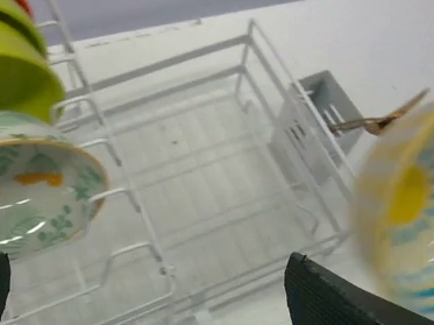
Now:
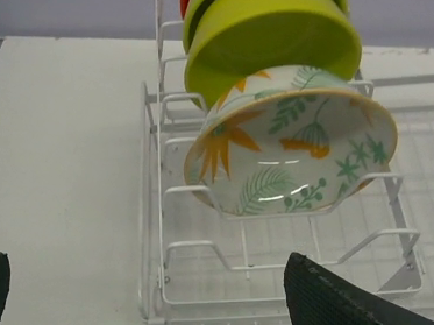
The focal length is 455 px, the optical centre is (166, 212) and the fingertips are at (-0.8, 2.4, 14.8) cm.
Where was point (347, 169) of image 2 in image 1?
[81, 192]
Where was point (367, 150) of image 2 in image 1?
[86, 173]
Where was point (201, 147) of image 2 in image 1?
out of view
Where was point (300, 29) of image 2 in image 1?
out of view
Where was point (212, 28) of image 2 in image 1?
out of view
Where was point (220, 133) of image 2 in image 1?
out of view
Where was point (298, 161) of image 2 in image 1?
[30, 198]
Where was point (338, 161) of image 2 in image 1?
[72, 186]
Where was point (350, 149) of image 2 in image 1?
[76, 173]
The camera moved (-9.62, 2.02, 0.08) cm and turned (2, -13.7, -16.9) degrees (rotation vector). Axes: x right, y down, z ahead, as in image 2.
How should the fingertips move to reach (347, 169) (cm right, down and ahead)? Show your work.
Match in image 1: (81, 192)
Lens distortion: small
Corrected for the turn = (81, 192) rotated by (-2, 13.7, 16.9) degrees = (196, 200)
Parallax in x = 196 - 347 = -151 px
Pixels from centre = 196 - 166 = 30 px
Depth = (focal length * move right - pixels from centre * move ahead) / parallax = (455 * (-9.62) - 30 * 0.08) / (-151) = (-4377.1 - 2.4) / (-151) = -4379.5 / (-151) = 29.0 cm
Right of the camera = (x - centre x) * depth / focal length = (347 - 166) * 29.0 / 455 = 11.5 cm
Down from the camera = (y - centre y) * depth / focal length = (169 - 212) * 29.0 / 455 = -2.7 cm
From the fingertips = (right, down, depth) - fingertips = (11.5, -2.7, 29.0) - (-0.8, 2.4, 14.8) = (12.3, -5.1, 14.2) cm
Would closing now pinch that exact spot? no
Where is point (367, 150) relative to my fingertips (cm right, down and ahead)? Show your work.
Match in image 1: (86, 173)
Lens distortion: small
Corrected for the turn = (86, 173) rotated by (-2, 13.7, 16.9) degrees = (206, 184)
Parallax in x = 206 - 367 = -161 px
Pixels from centre = 206 - 166 = 40 px
Depth = (focal length * move right - pixels from centre * move ahead) / parallax = (455 * (-9.62) - 40 * 0.08) / (-161) = (-4377.1 - 3.2) / (-161) = -4380.3 / (-161) = 27.2 cm
Right of the camera = (x - centre x) * depth / focal length = (367 - 166) * 27.2 / 455 = 12.0 cm
Down from the camera = (y - centre y) * depth / focal length = (150 - 212) * 27.2 / 455 = -3.7 cm
From the fingertips = (right, down, depth) - fingertips = (12.0, -3.7, 27.2) - (-0.8, 2.4, 14.8) = (12.8, -6.1, 12.4) cm
Would closing now pinch that exact spot? no
